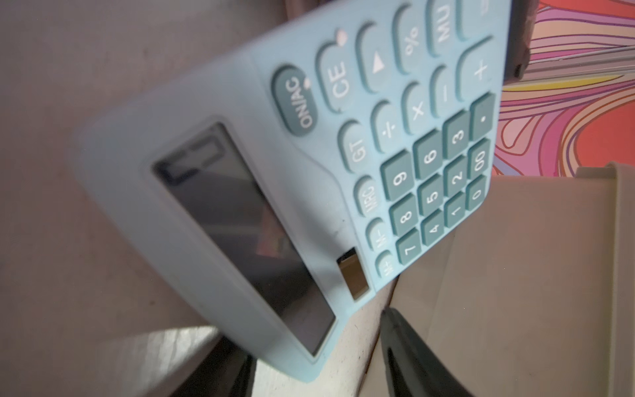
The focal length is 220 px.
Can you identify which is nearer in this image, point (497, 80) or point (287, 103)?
point (287, 103)

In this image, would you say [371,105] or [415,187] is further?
[415,187]

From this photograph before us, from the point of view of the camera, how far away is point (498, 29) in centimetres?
7.8

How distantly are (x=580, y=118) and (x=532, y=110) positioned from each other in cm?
8.1

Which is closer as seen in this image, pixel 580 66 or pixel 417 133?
pixel 417 133

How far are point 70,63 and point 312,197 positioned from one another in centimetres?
6.2

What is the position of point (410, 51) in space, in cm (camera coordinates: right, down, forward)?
(2.7, -3.9, 6.5)

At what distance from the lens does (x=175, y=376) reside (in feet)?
0.248

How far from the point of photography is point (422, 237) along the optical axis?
0.107 metres

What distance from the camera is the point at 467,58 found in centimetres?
7.4

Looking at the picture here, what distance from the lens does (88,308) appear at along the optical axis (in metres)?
0.056

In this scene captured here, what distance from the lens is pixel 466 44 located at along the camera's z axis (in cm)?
7.3

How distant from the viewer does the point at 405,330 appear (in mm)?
78

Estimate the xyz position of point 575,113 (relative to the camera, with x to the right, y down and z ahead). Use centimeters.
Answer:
(55.5, -16.5, 47.6)

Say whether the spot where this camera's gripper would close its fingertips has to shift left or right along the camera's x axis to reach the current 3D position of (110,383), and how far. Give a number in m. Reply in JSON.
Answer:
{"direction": "left", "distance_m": 0.058}

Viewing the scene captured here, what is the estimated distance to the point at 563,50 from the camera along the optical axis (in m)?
0.470

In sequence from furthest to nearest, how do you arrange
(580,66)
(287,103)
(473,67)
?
1. (580,66)
2. (473,67)
3. (287,103)

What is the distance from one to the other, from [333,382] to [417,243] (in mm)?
131

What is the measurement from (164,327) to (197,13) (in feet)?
0.294

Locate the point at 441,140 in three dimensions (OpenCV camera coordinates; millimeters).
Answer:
(48, -20, 86)

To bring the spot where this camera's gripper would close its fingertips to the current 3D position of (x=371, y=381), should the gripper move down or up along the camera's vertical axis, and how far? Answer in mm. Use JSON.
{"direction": "down", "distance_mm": 109}

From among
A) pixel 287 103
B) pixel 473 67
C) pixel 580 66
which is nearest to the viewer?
pixel 287 103

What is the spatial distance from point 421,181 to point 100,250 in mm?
105

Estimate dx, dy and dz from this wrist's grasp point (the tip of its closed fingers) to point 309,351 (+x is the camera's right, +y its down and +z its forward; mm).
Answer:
(-4, 10, -3)

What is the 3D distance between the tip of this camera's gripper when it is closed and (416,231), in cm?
5.7

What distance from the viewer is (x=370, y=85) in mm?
63

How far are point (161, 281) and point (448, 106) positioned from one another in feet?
0.362
